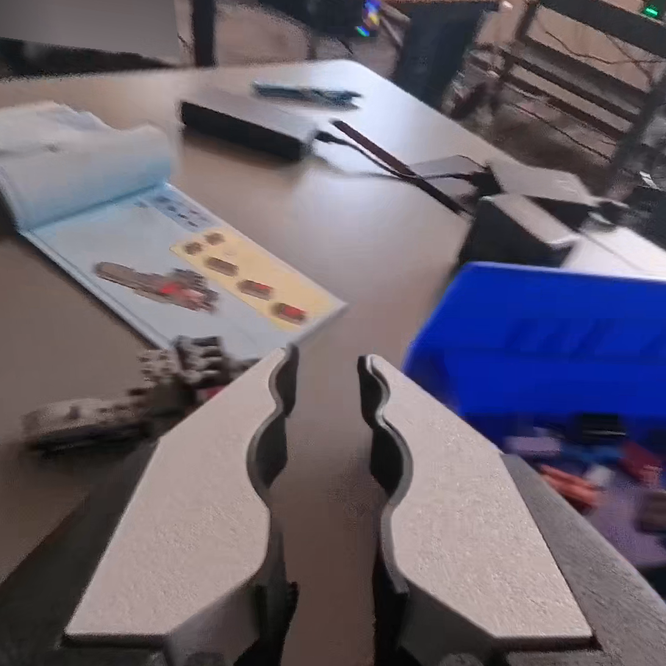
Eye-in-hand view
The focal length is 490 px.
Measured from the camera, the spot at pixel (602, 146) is 133 inches away.
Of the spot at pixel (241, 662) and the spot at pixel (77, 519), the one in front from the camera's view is the spot at pixel (77, 519).
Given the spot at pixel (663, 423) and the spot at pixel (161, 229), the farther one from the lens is the spot at pixel (161, 229).
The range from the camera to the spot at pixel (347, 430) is 11 inches.
